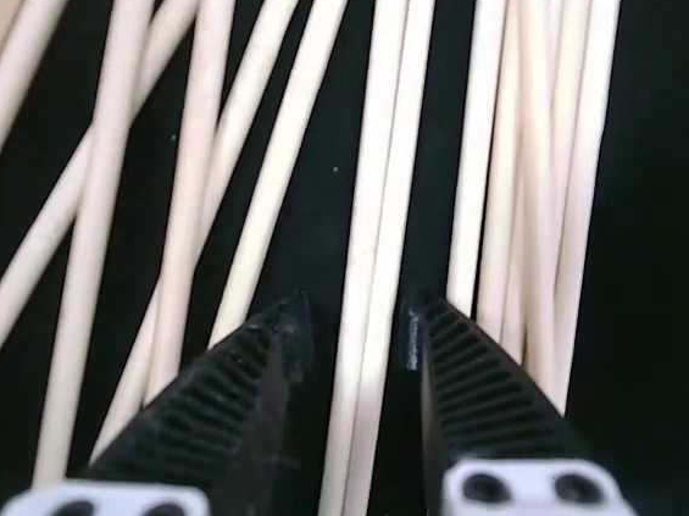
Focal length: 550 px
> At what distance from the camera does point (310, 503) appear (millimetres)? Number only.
136
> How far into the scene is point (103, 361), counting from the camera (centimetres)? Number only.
12.3
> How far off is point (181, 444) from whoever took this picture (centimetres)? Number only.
8.9
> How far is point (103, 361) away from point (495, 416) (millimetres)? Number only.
83
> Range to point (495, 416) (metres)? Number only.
0.092
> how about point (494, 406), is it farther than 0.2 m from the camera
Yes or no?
no
